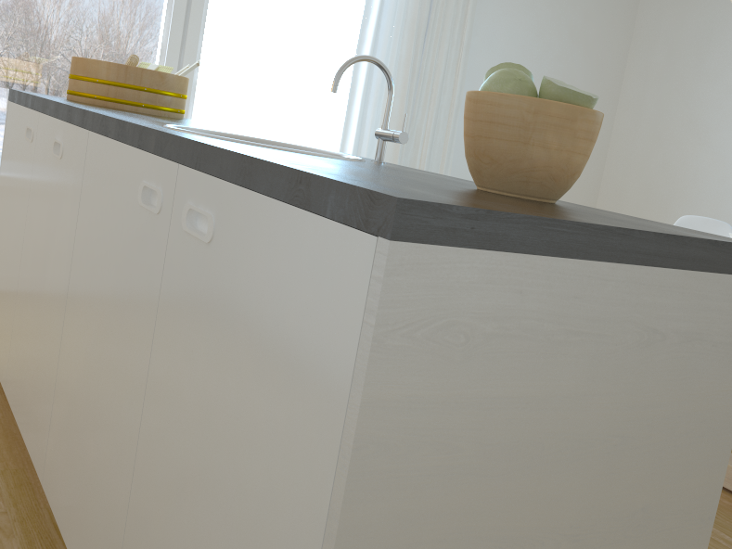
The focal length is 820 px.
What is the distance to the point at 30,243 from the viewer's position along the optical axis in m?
2.21

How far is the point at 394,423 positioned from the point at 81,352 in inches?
41.4

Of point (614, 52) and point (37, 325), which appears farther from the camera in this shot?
point (614, 52)

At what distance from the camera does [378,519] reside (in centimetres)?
82

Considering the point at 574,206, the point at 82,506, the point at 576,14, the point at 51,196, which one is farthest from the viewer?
the point at 576,14

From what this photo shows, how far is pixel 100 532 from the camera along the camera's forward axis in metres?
1.46

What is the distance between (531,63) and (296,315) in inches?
182

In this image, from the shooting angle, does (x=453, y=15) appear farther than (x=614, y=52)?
No

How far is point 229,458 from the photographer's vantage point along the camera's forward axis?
1013 mm

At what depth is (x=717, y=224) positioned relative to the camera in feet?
13.3

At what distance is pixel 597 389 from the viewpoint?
94 centimetres

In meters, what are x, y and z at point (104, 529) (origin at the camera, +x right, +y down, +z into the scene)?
(-0.45, 0.44, 1.44)

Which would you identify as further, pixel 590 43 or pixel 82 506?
pixel 590 43

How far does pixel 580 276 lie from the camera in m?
0.88

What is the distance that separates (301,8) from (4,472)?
9.95 feet

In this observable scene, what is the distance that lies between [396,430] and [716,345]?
0.48 m

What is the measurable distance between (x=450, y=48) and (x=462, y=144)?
594mm

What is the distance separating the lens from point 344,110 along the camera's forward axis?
4.66 metres

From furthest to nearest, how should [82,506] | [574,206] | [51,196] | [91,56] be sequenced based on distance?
[91,56] → [51,196] → [82,506] → [574,206]

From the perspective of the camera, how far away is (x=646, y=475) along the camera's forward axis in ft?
3.35

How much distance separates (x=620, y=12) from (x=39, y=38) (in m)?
3.69

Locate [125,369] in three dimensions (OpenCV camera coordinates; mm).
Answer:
(-407, 161, 1398)

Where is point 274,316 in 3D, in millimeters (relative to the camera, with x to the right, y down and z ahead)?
(-104, 48, 935)
